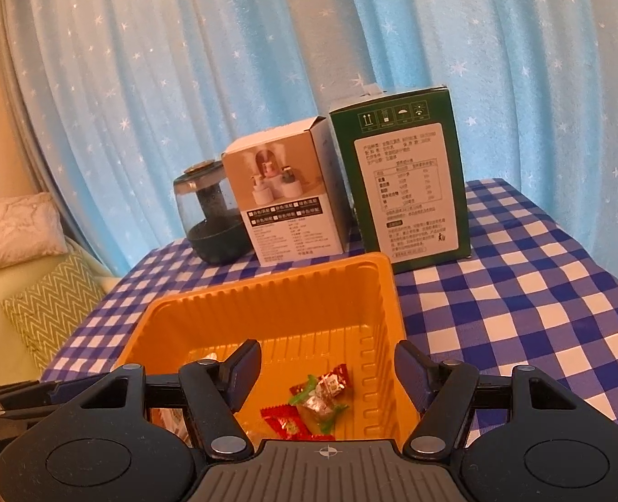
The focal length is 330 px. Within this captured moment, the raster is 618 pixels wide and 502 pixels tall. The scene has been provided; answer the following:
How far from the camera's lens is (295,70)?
0.706 metres

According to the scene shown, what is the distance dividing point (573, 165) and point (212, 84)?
82.1 centimetres

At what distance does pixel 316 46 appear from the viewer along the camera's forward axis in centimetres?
53.2

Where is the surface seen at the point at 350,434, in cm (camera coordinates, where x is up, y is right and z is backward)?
(-14.2, 3.1, -23.5)

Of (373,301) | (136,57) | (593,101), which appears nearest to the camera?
(373,301)

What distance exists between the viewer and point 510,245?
1.234ft

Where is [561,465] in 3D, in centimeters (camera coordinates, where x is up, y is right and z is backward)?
(-3.8, 4.5, -3.9)

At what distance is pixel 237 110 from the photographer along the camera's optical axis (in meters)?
0.733

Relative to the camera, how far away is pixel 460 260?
38.2cm

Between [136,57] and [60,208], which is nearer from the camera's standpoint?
[136,57]

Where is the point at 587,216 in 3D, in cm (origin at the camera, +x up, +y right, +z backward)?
(8.2, 60.2, -55.2)

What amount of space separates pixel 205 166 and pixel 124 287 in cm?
30.8

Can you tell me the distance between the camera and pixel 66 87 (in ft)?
2.970

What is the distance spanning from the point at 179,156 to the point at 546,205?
0.943 metres

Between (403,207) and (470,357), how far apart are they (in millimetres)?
177

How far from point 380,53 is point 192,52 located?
443 mm

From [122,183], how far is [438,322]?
1127 millimetres

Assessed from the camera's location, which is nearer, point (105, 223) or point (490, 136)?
point (490, 136)

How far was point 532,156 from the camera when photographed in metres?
0.573

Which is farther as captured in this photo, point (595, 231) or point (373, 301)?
point (595, 231)

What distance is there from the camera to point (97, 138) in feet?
3.281

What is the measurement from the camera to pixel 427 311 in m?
0.325

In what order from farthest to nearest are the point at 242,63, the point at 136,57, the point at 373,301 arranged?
the point at 136,57
the point at 242,63
the point at 373,301
